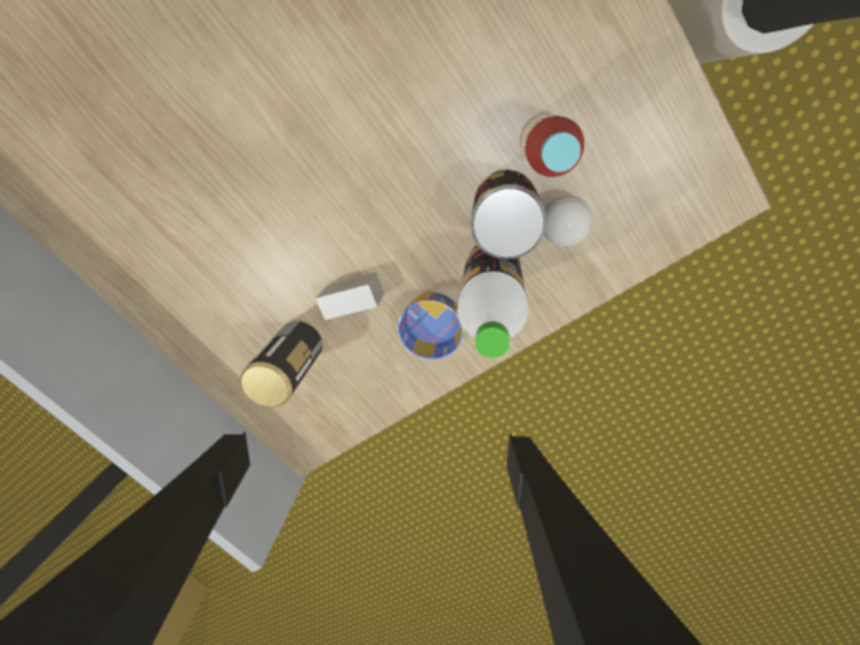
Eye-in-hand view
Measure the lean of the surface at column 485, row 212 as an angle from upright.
89 deg

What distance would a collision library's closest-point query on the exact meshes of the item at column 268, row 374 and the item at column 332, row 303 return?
0.047 m

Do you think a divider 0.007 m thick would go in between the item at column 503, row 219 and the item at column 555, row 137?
yes

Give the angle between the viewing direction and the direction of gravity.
28 deg

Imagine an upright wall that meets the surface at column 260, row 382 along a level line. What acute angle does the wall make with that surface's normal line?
0 deg

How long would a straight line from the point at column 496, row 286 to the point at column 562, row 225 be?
0.126 m

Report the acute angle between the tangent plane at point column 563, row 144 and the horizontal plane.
0 deg

